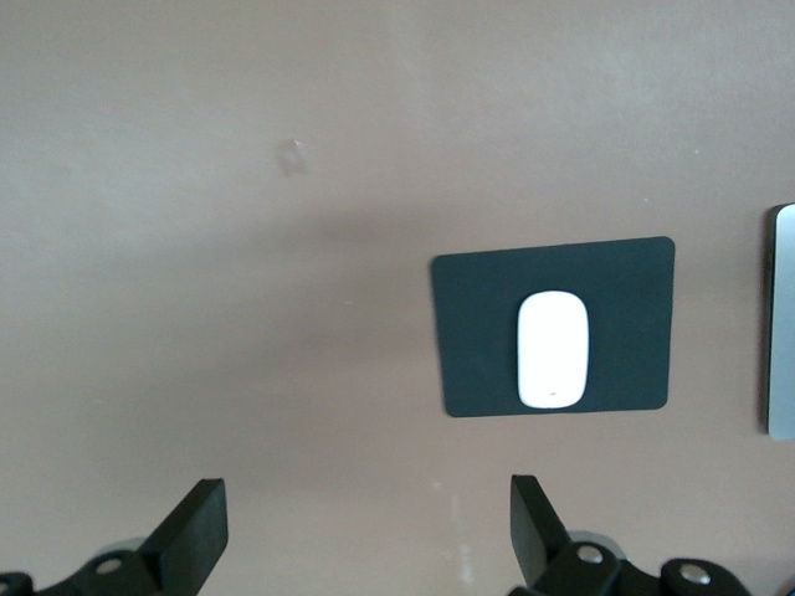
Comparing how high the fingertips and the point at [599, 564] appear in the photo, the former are higher.
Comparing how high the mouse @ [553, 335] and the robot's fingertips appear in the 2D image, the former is higher.
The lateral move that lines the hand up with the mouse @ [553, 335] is 145 mm right.
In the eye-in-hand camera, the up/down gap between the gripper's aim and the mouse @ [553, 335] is 10 mm up.
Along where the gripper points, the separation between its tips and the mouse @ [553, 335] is 267 mm.
